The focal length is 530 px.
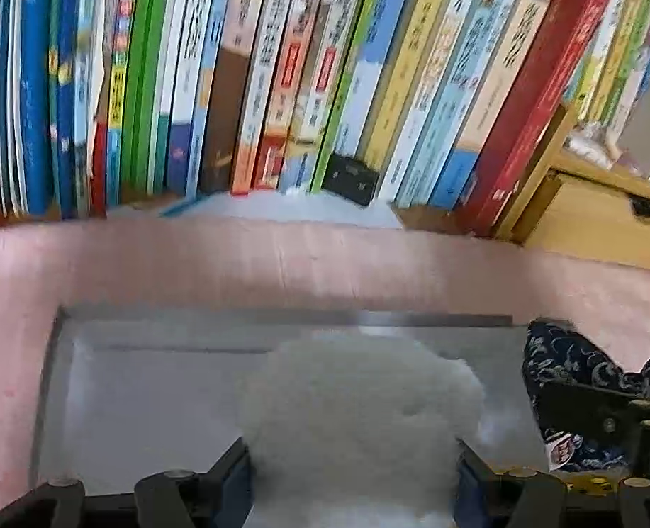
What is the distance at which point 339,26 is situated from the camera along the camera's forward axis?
11.99 inches

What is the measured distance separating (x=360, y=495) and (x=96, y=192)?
0.28 meters

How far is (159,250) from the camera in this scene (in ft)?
1.03

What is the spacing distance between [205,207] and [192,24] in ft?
0.42

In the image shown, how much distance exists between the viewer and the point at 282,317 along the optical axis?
0.26 metres

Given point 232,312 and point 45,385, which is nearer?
point 45,385

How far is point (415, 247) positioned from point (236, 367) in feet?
0.55

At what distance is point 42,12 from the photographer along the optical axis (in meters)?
0.23

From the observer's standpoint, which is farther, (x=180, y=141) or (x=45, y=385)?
(x=180, y=141)

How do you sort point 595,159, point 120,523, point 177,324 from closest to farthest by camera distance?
1. point 120,523
2. point 177,324
3. point 595,159

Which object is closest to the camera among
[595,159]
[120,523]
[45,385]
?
[120,523]

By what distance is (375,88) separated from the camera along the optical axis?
1.156ft

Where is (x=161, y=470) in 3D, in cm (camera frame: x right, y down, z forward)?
(-7.4, 8.9, 21.4)

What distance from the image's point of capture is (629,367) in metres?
0.34

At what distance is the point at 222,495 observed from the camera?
9.9 centimetres

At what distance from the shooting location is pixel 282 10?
0.28 m

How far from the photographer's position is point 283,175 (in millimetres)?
380

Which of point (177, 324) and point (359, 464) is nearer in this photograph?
point (359, 464)

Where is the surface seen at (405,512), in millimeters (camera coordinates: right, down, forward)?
(19, 59, 116)

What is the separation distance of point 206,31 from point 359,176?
0.16 m

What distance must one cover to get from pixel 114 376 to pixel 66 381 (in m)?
0.03

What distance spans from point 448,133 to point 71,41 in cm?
26.6

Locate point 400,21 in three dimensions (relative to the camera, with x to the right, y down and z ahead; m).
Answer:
(0.047, -0.159, 0.317)
